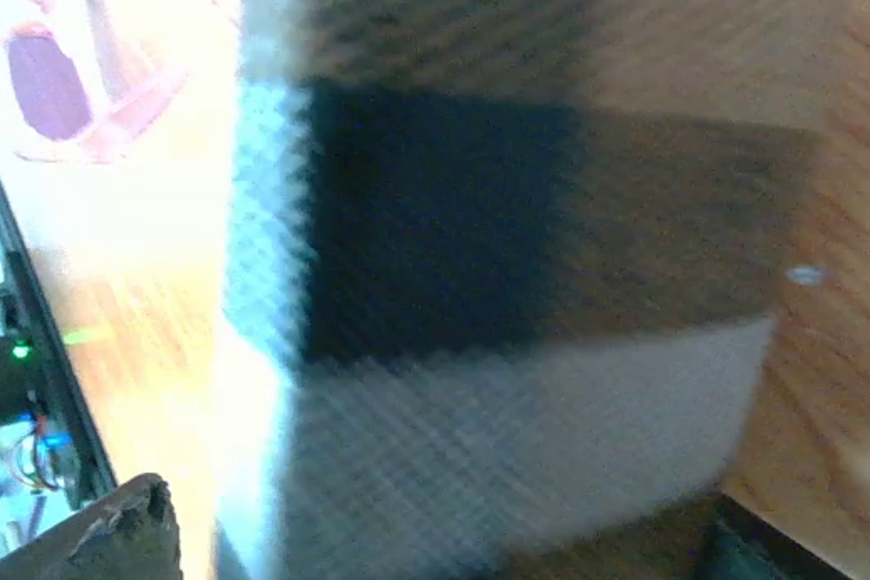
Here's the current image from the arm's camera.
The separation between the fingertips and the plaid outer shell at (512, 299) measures 4.8 centimeters.
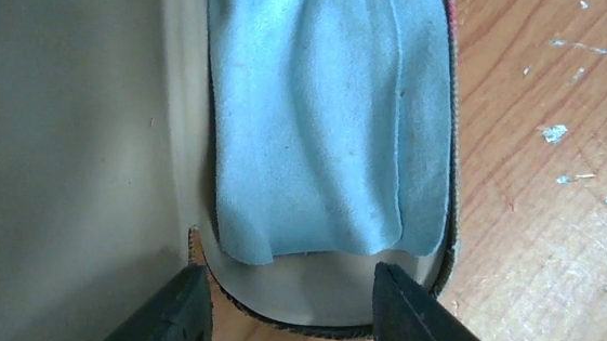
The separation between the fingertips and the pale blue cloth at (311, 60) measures 5.7 centimeters.
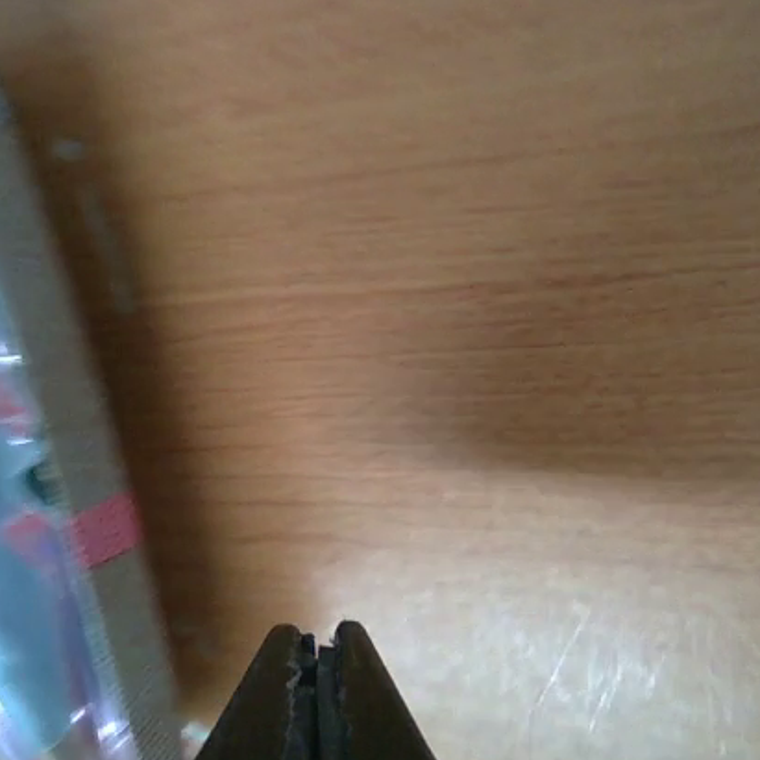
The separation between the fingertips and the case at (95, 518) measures 4.3 centimeters.
